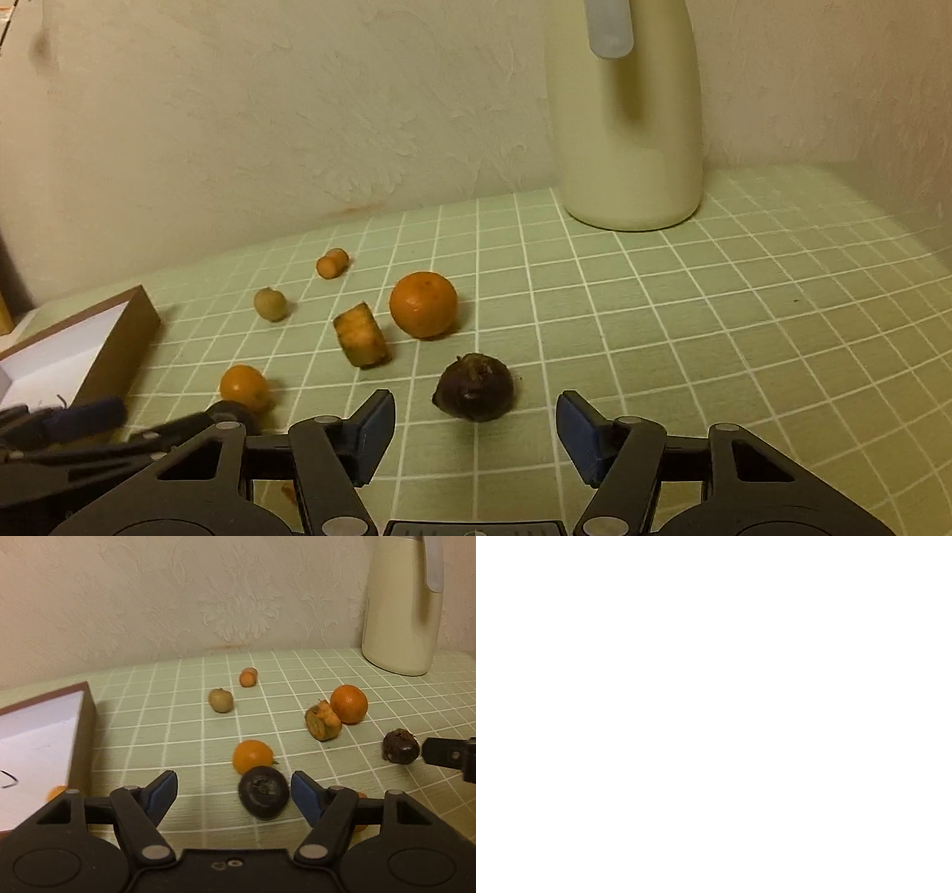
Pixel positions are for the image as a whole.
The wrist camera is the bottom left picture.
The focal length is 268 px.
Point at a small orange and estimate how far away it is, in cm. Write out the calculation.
Position in the image: (252, 755)
Edges: (232, 760), (272, 749)
Size in the image = sqrt((272 - 232)^2 + (760 - 749)^2) = 41 px
Actual size ≈ 3.3 cm
Depth = focal length * actual size / size in the image = 268 * 3.3 / 41 = 21.6 cm
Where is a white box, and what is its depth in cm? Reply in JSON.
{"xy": [14, 752], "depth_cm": 24.5}
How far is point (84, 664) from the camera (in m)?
0.432
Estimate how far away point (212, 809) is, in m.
0.194
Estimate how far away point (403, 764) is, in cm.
21.5
